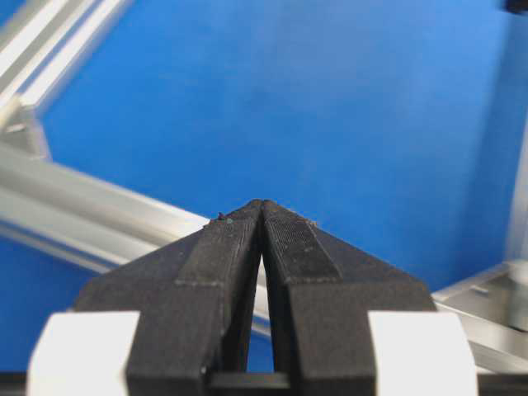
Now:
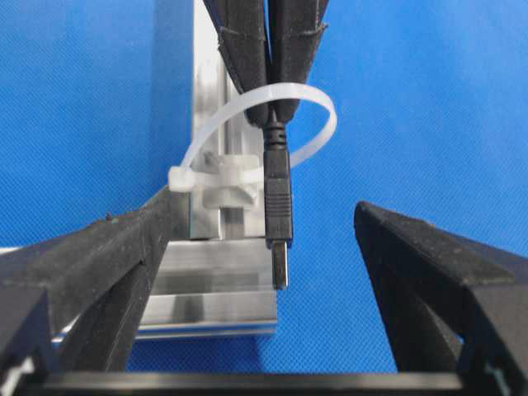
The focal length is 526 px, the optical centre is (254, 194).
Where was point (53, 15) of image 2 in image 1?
[392, 88]
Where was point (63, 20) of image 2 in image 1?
[401, 95]
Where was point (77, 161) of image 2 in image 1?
[394, 219]
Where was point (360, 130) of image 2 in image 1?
out of view
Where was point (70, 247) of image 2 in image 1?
on the gripper
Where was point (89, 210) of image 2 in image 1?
[397, 266]
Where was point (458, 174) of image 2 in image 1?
out of view
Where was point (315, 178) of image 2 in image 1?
out of view
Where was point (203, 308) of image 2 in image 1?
out of view
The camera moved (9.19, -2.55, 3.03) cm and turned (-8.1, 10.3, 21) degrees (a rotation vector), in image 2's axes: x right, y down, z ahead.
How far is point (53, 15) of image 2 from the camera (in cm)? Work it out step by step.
In image 1: (392, 88)
Lens distortion: small
Without the rotation = (392, 88) rotated by (8.1, -10.3, -21) degrees = (239, -14)
Parallax in x = 239 - 53 = 186 px
Pixels from centre = 239 - 254 = -15 px
Depth = (focal length * move right - pixels from centre * move ahead) / parallax = (526 * 9.19 - (-15) * 3.03) / 186 = (4833.94 - (-45.45)) / 186 = 4879.39 / 186 = 26.2 cm
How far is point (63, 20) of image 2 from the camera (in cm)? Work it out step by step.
In image 1: (401, 95)
Lens distortion: small
Without the rotation = (401, 95) rotated by (8.1, -10.3, -21) degrees = (250, -10)
Parallax in x = 250 - 63 = 187 px
Pixels from centre = 250 - 254 = -4 px
Depth = (focal length * move right - pixels from centre * move ahead) / parallax = (526 * 9.19 - (-4) * 3.03) / 187 = (4833.94 - (-12.12)) / 187 = 4846.06 / 187 = 25.9 cm
